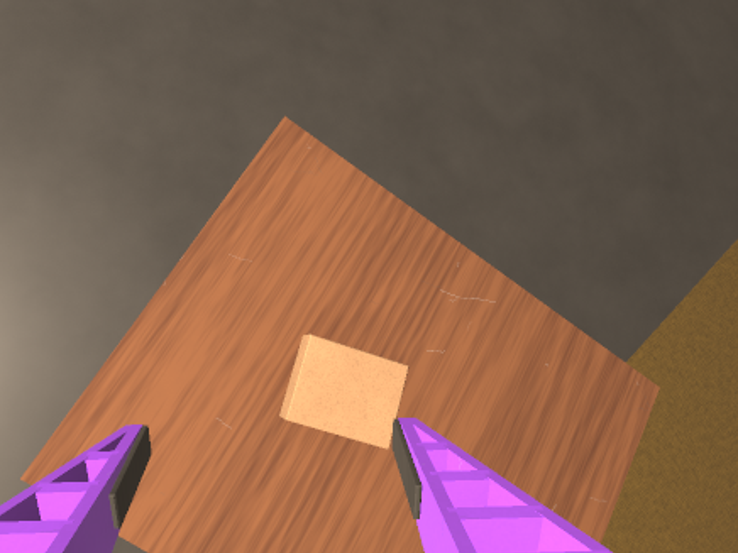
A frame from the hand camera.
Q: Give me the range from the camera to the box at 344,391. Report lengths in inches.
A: 14.5
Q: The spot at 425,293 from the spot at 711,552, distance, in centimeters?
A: 144.6
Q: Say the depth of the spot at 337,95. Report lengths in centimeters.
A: 43.4
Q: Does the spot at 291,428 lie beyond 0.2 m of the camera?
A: Yes.
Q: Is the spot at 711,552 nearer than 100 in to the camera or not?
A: Yes.
